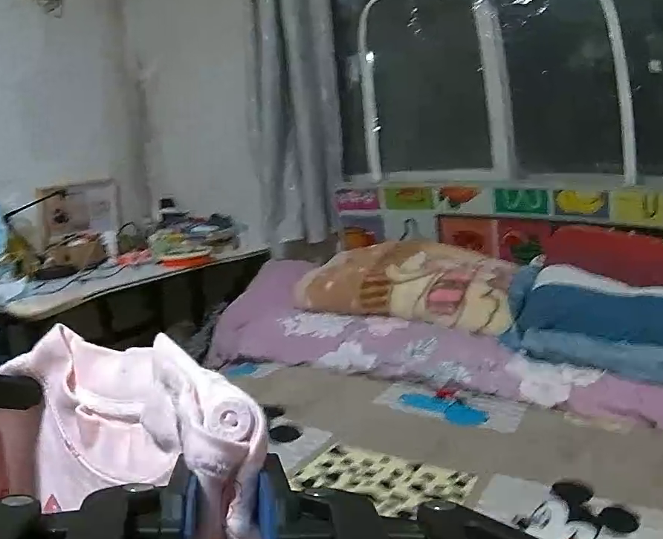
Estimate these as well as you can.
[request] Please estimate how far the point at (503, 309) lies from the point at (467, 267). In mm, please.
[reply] 174 mm
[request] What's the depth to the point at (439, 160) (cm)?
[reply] 163.4 cm
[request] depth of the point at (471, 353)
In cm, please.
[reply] 113.5 cm
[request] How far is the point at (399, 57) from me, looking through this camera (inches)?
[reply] 64.2 in
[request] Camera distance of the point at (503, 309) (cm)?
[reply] 117.2 cm
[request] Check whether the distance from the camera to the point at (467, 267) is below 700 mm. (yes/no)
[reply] no
